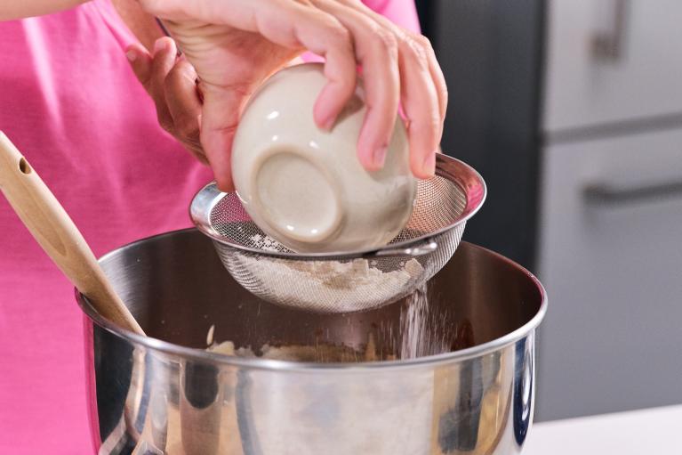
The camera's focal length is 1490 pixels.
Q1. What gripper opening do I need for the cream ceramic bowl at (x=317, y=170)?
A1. Probably around 9.4 cm.

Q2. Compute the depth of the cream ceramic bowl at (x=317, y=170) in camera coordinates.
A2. 70.2 cm, roughly.

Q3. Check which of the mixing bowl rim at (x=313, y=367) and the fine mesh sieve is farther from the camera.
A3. Looks like the fine mesh sieve.

